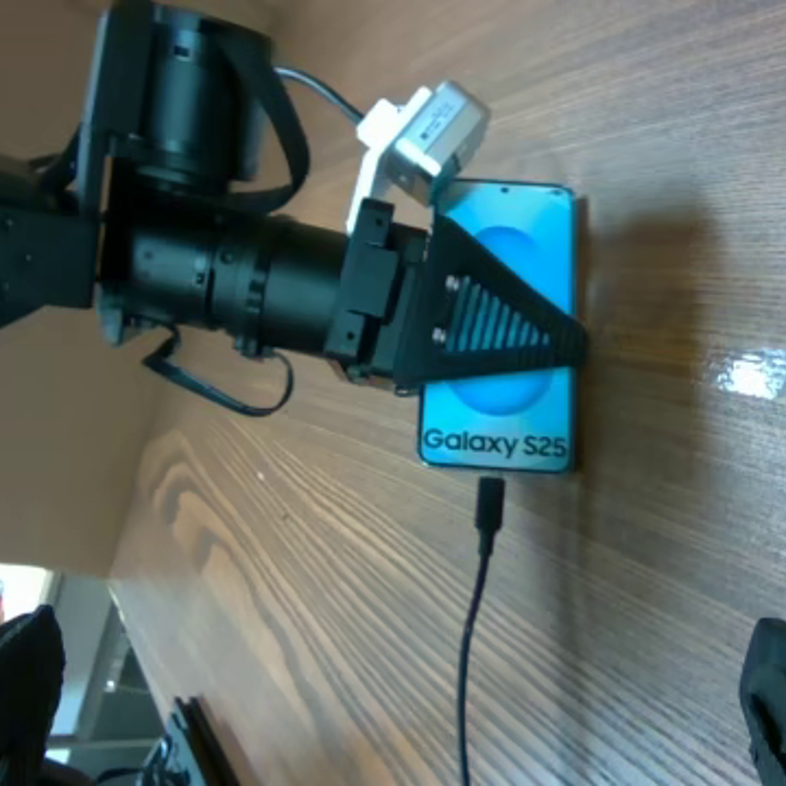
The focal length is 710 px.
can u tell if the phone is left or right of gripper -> right
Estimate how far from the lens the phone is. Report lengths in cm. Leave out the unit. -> 30.0
